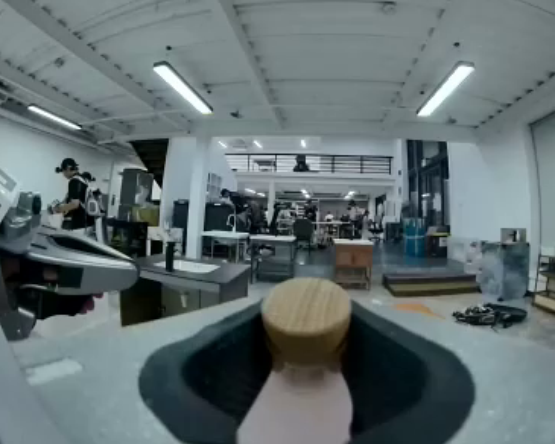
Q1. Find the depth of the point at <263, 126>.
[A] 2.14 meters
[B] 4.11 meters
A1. B

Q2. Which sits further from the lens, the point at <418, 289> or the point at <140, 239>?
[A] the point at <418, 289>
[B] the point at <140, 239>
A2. B

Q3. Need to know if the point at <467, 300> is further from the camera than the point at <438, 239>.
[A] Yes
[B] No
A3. B

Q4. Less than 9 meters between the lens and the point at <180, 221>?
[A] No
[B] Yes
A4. B

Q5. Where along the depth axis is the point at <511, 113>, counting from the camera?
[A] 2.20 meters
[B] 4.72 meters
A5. A

